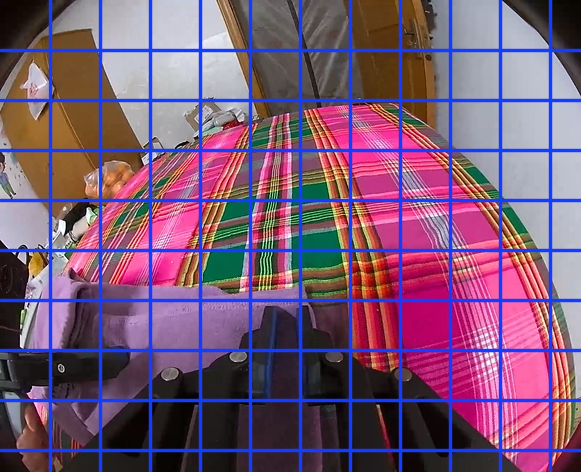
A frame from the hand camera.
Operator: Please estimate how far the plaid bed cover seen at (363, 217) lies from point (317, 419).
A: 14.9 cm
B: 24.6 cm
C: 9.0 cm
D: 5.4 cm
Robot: A
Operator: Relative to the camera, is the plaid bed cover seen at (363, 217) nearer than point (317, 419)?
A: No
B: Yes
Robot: A
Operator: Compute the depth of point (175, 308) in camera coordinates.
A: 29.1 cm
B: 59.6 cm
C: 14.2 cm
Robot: C
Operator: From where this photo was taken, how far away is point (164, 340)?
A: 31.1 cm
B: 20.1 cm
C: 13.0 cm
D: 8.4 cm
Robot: C
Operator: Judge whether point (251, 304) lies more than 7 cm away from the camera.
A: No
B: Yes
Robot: B
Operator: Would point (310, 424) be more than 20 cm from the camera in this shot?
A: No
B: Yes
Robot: A
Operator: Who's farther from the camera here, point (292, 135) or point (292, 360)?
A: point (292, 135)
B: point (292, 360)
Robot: A
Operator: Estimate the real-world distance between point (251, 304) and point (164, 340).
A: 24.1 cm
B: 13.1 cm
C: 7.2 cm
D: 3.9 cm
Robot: C
